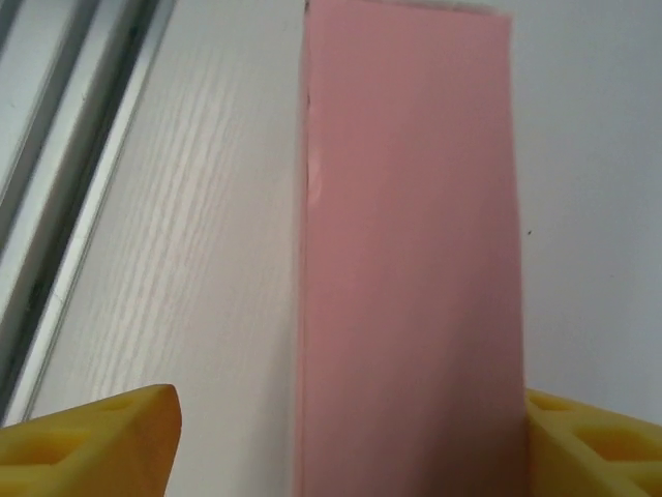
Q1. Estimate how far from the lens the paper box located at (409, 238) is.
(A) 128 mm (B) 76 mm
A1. (B) 76 mm

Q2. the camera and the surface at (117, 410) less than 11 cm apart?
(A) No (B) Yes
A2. (B) Yes

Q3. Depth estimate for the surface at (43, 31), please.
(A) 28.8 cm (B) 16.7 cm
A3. (B) 16.7 cm

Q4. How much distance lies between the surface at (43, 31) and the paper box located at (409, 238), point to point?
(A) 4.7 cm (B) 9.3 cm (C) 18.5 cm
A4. (C) 18.5 cm

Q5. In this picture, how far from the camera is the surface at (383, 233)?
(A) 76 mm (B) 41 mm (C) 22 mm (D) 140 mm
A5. (A) 76 mm

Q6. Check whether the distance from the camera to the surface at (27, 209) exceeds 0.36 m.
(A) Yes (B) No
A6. (B) No

